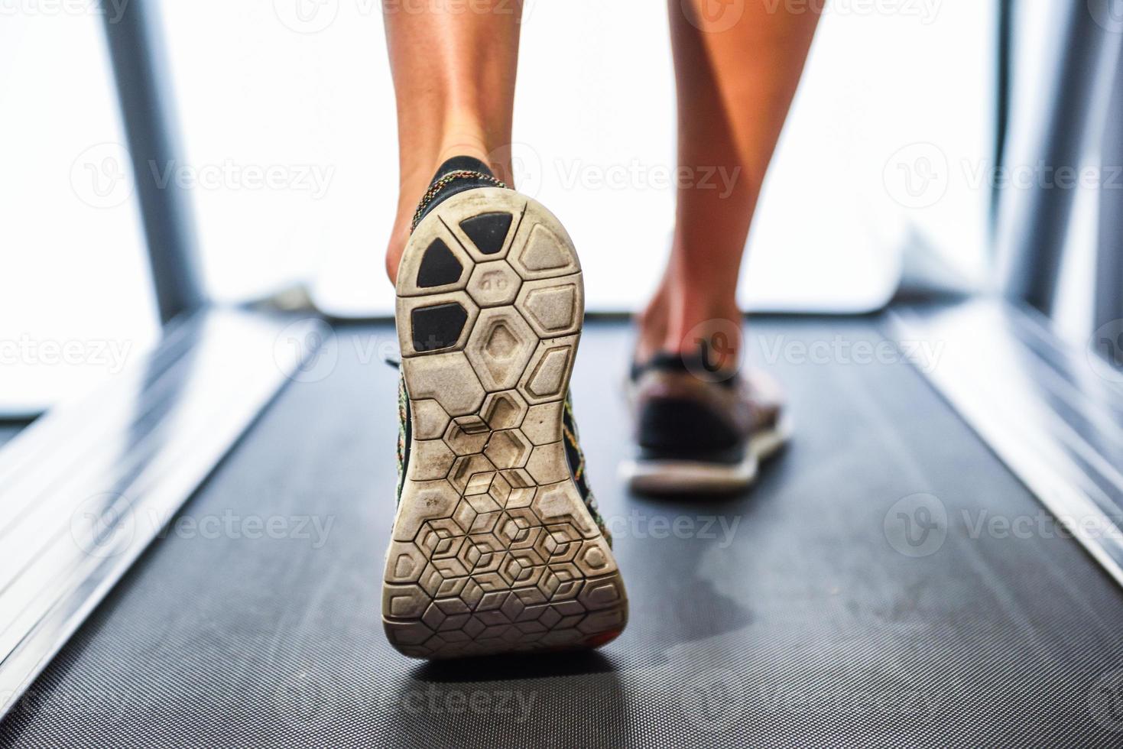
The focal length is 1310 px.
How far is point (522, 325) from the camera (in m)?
0.621
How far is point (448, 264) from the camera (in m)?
0.610
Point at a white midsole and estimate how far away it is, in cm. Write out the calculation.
Pixel: (708, 469)
Endpoints: (629, 485), (790, 433)
Size in the image = sqrt((790 - 629)^2 + (485 - 433)^2) = 169 px
Real size: about 11.5 cm
Depth = focal length * real size / size in the image = 1310 * 11.5 / 169 = 89.1 cm
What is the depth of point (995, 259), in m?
1.295
